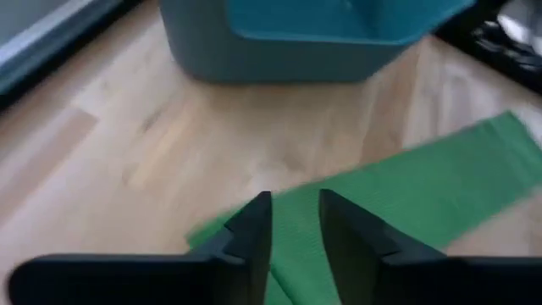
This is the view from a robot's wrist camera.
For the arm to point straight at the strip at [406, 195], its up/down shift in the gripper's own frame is 3 inches down.
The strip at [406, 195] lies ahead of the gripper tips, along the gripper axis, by 6 inches.
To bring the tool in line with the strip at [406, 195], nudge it right.
